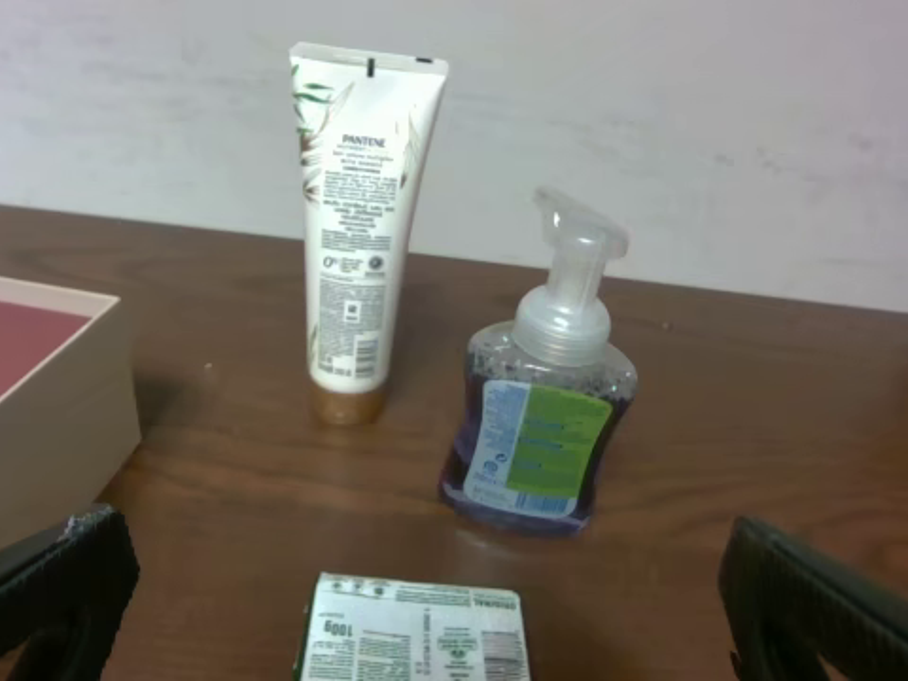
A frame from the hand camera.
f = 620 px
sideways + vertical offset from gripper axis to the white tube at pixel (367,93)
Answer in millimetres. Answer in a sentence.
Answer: To center the white tube at pixel (367,93) on the tool axis, the gripper moves 26 millimetres left and 55 millimetres up.
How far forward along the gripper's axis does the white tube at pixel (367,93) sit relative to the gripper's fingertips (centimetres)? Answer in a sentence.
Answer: Measured along the approach axis, the fingertips are short of the white tube at pixel (367,93) by 24.7 centimetres.
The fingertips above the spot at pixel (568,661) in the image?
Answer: Yes.
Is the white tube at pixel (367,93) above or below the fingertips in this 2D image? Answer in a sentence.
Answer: The white tube at pixel (367,93) appears above the fingertips in the 2D image.
